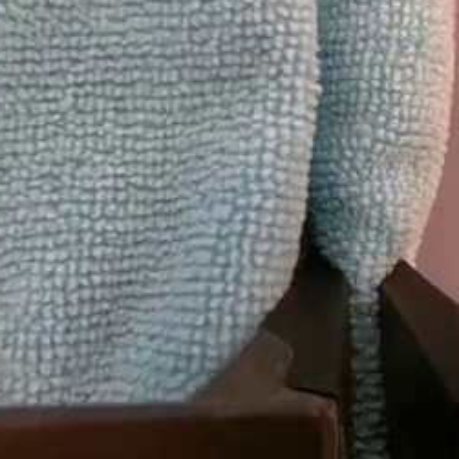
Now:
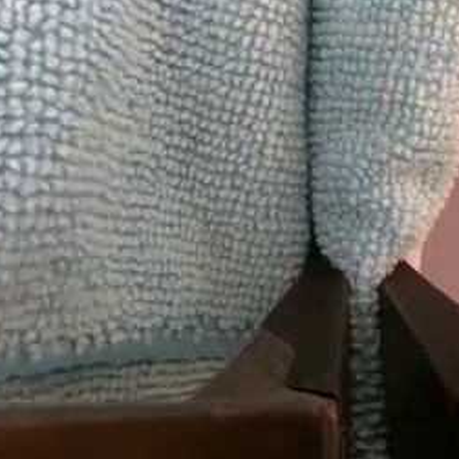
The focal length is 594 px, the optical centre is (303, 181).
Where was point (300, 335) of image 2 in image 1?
on the gripper
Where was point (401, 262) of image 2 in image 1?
on the gripper
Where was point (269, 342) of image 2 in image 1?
on the gripper
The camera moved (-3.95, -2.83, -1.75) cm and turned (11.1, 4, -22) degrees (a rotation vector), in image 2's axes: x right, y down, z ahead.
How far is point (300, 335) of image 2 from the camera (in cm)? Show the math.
Same point in image 1: it moves with the camera, so can't triangulate
Estimated depth ≈ 7.3 cm
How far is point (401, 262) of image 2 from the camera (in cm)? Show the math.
Same point in image 1: it moves with the camera, so can't triangulate
Estimated depth ≈ 10.0 cm
